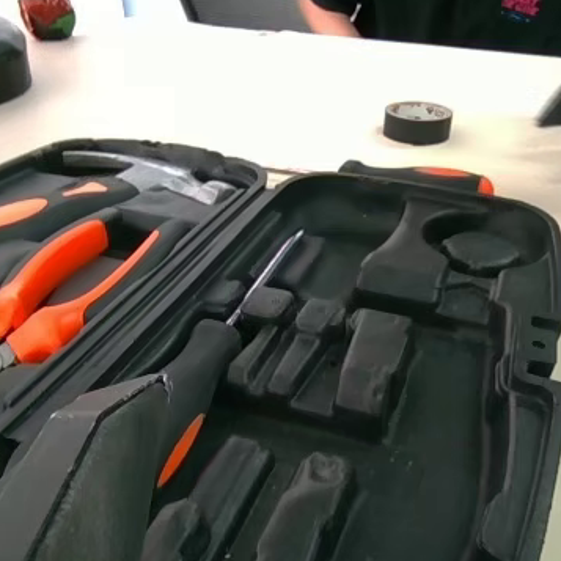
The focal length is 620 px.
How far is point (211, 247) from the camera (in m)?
0.262
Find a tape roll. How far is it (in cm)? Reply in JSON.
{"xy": [417, 123], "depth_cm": 45.4}
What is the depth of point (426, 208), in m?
0.315
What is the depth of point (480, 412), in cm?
21.6
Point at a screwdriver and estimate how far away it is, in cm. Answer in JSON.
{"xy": [190, 377], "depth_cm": 20.0}
